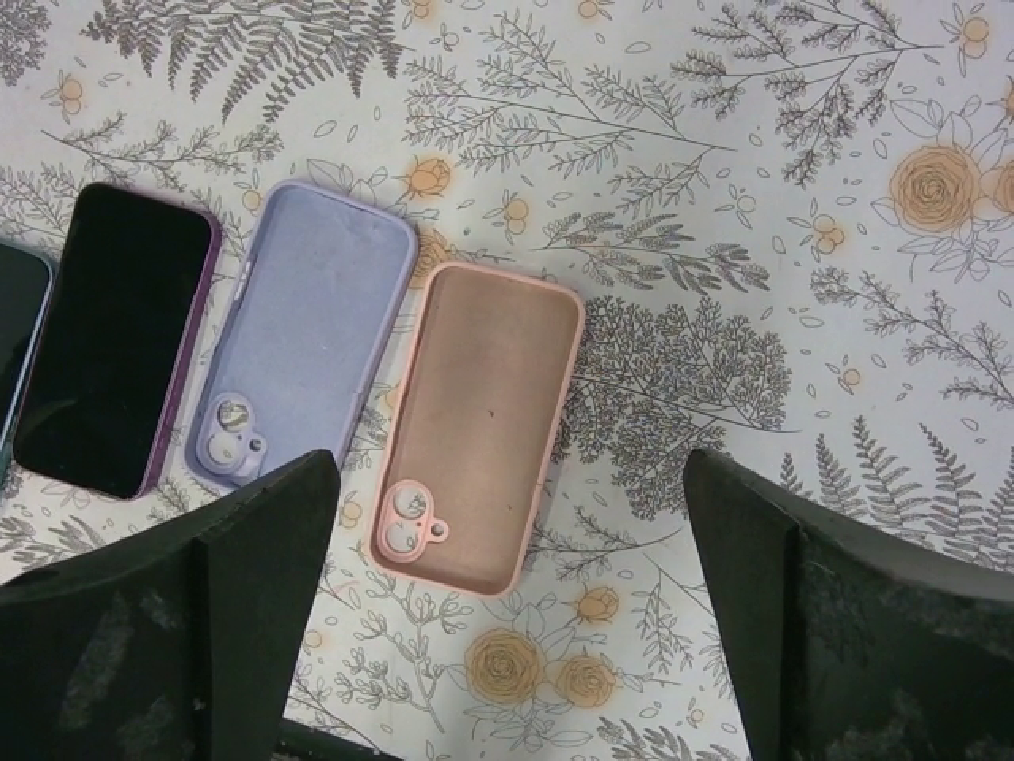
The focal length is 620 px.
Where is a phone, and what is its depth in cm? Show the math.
Location: (106, 376)
Edge pixels: (78, 486), (154, 199)
Size in the image = √((154 - 78)² + (486 - 199)²) = 297 px
Real size ≈ 14.5 cm
Depth = focal length · real size / size in the image = 620 · 14.5 / 297 = 30.3 cm
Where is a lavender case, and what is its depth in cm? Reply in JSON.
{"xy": [325, 276], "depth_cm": 29.6}
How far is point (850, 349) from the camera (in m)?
0.287
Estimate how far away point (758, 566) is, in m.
0.106
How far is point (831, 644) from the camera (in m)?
0.081
